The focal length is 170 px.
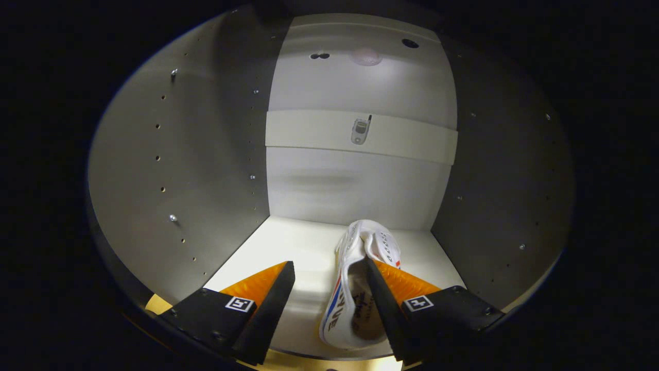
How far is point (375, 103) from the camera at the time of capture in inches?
9.36

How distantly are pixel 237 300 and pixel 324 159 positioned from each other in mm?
261

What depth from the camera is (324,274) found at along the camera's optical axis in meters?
0.193

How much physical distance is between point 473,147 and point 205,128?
360mm

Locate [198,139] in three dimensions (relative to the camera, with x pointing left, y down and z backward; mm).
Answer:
(144, -64, -128)

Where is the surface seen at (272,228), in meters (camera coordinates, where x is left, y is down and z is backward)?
(0.115, 0.076, -0.293)

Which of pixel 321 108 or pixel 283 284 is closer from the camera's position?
pixel 283 284

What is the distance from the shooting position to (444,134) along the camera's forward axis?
23.4 cm

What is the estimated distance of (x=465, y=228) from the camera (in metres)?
0.193

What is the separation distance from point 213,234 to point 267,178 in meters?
0.174

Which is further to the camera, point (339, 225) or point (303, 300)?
point (339, 225)

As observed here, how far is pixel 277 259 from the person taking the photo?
21.3cm

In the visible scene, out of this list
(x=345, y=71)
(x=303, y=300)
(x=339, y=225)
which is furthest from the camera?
(x=339, y=225)

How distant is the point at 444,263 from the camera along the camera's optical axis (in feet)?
0.676

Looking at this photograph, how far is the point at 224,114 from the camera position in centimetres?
15.8

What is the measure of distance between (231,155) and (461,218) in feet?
1.178

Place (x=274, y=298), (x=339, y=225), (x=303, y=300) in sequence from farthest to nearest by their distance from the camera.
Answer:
(x=339, y=225) > (x=303, y=300) > (x=274, y=298)

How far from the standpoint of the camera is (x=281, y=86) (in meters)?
0.240

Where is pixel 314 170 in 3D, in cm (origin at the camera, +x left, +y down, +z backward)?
(3.4, -4.4, -29.5)

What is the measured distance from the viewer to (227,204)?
19.8 centimetres

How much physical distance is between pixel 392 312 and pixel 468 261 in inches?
7.39

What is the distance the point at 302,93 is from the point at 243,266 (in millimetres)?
327

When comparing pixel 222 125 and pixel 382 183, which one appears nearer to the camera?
pixel 222 125
